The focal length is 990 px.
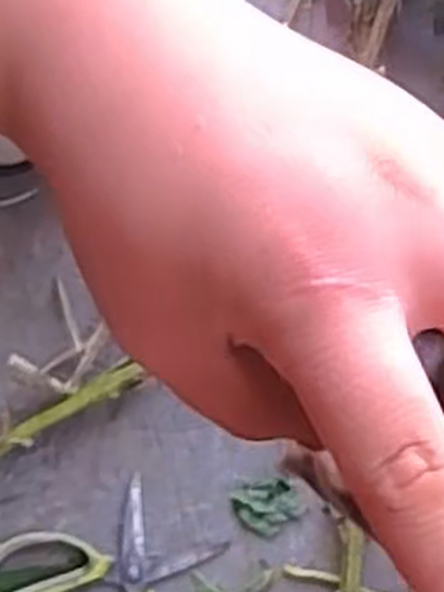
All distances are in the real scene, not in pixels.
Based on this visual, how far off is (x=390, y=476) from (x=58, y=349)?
2.013 feet

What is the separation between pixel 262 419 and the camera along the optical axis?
0.825 ft

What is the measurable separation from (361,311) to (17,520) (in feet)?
2.079

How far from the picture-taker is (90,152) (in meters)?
0.217

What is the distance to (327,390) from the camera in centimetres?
19.2

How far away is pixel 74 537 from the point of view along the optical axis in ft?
2.540

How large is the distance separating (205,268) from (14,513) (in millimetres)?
616

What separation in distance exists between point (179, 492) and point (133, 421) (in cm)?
6.3

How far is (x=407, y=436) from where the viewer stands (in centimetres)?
18.8

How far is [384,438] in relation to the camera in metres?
0.188

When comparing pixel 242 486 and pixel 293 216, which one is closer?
pixel 293 216

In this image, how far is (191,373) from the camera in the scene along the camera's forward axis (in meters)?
0.238

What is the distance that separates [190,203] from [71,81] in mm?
39

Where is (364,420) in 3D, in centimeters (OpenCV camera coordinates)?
(2.7, 2.3, 18.9)

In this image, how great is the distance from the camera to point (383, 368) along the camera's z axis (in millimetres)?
190

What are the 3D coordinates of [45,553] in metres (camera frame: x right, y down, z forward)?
(-0.128, 0.186, 0.773)

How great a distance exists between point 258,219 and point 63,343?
1.967 ft

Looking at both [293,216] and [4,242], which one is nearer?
[293,216]

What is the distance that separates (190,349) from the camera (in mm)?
230

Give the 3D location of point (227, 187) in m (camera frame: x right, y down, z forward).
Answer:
(0.001, -0.022, 0.202)
